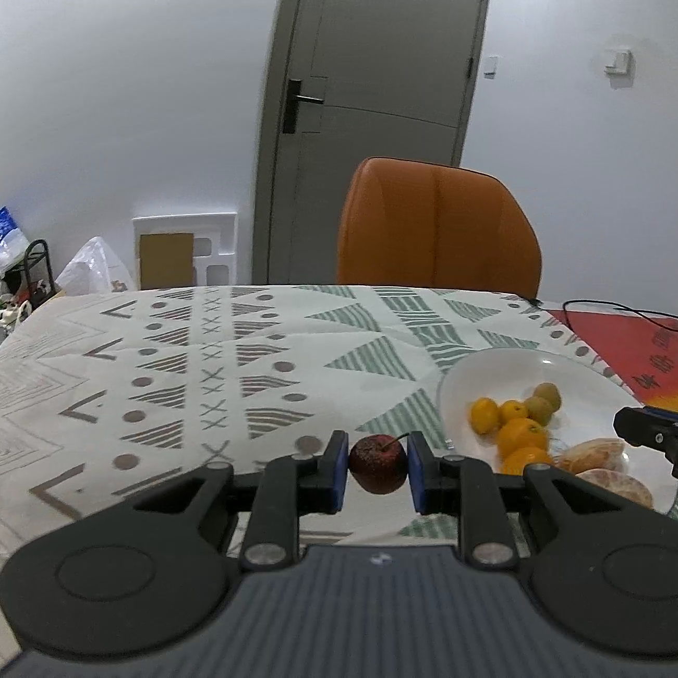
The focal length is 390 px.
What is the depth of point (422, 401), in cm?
31.7
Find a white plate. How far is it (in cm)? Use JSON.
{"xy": [503, 375], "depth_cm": 33.0}
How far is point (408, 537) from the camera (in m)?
0.209
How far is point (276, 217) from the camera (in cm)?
154.1
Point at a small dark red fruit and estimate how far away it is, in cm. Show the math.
Pixel: (376, 457)
Endpoints: (377, 434), (377, 494)
Span in the image = 494 - 434 = 60 px
Actual span: about 2.1 cm
Distance from the camera = focal length * actual span / span in the image = 390 * 2.1 / 60 = 13.7 cm
